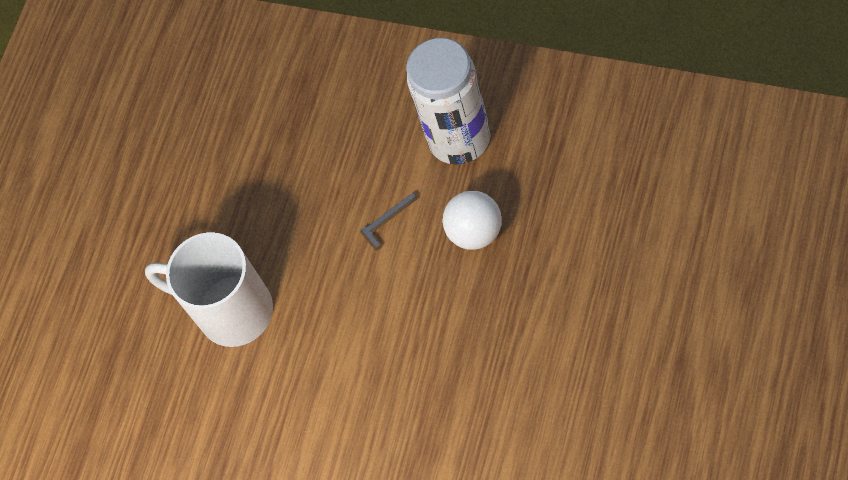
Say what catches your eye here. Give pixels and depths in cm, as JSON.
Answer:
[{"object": "jar", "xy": [448, 100], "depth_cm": 144.8}, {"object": "mug", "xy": [211, 281], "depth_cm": 154.4}]

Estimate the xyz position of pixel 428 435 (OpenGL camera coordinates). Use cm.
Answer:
(0.4, -18.2, -146.1)

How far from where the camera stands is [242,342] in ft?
4.986

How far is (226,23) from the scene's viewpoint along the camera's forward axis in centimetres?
167.8

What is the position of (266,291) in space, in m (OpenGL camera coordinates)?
(-0.152, -0.050, -1.519)

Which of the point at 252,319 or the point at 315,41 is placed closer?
the point at 252,319

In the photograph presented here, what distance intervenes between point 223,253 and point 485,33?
1.074 metres

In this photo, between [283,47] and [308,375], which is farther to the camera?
[283,47]

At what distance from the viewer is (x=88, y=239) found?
159.9 cm

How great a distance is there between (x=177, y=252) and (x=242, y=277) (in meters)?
0.070

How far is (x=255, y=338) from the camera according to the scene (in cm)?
152.5

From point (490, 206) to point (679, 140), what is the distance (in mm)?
205

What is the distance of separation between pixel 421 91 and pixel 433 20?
1083mm

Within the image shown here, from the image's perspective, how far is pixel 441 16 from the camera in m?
2.503

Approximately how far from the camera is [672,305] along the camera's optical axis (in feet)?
4.838

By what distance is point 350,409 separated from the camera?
1.483 metres

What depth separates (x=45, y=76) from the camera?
1.687m
